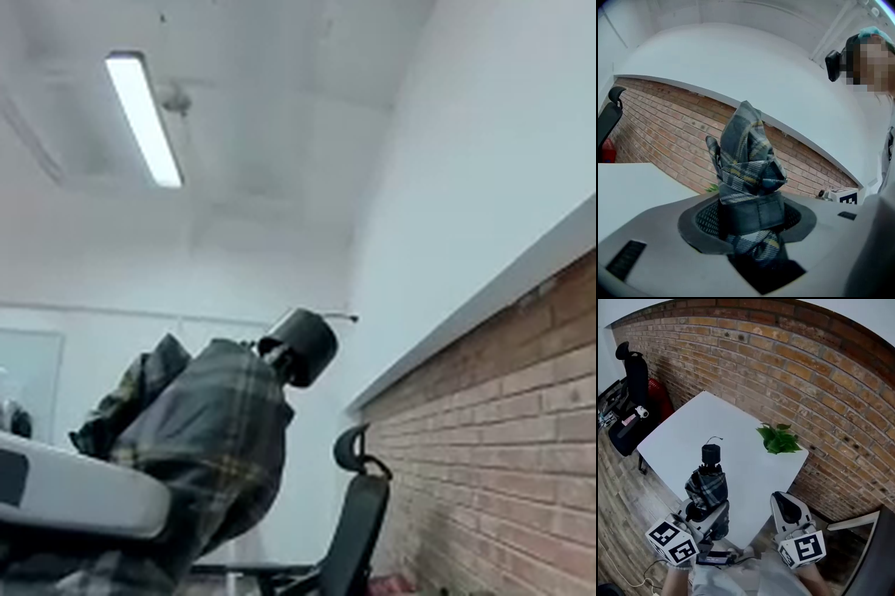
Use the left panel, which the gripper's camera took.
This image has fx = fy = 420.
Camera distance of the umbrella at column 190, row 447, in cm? 17.9 centimetres
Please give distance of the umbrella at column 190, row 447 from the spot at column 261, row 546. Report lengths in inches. 159.9 inches
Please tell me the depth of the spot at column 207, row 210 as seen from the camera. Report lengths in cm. 458.2 centimetres
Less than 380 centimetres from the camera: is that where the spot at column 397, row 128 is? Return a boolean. true
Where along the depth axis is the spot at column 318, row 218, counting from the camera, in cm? 434.1 centimetres
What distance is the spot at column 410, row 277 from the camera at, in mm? 1535 millimetres
